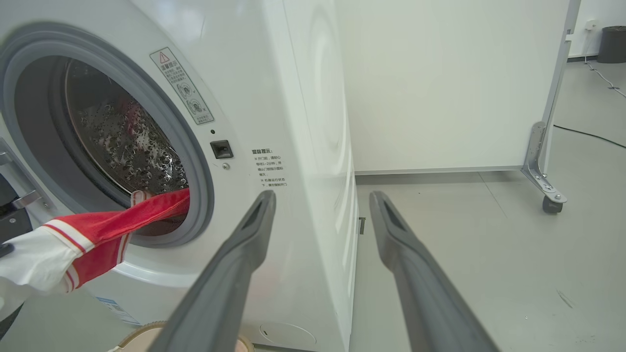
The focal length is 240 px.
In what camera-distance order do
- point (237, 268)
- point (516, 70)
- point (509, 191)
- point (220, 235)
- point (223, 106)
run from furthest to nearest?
point (509, 191) > point (516, 70) > point (220, 235) > point (223, 106) > point (237, 268)

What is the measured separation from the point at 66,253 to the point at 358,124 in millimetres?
832

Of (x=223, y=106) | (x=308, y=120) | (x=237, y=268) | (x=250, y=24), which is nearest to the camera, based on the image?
(x=237, y=268)

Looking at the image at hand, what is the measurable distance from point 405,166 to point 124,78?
878 millimetres

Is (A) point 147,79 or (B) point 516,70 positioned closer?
(A) point 147,79

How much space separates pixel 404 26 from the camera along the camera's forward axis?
2.306ft

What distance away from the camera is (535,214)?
736mm

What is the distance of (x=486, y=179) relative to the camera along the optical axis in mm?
943

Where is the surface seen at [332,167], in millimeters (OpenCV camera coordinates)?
(41, -42, 420)

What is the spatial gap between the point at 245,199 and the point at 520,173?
1120 mm

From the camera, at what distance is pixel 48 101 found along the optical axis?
0.36m

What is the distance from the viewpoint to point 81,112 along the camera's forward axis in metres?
0.41

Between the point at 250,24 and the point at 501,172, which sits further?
the point at 501,172

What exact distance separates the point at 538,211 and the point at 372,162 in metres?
0.56

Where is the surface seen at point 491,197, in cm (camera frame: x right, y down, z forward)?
(65.8, 2.0, 84.7)

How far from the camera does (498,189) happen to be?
0.88 m

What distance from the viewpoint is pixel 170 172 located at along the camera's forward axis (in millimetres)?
442

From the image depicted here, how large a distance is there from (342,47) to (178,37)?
677 millimetres

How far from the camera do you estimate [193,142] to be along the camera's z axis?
28.9 centimetres

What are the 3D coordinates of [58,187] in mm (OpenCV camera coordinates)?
(-434, -7, 406)

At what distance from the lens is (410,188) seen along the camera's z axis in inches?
39.28

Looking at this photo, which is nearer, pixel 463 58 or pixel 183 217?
pixel 183 217

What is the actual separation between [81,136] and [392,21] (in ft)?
2.71
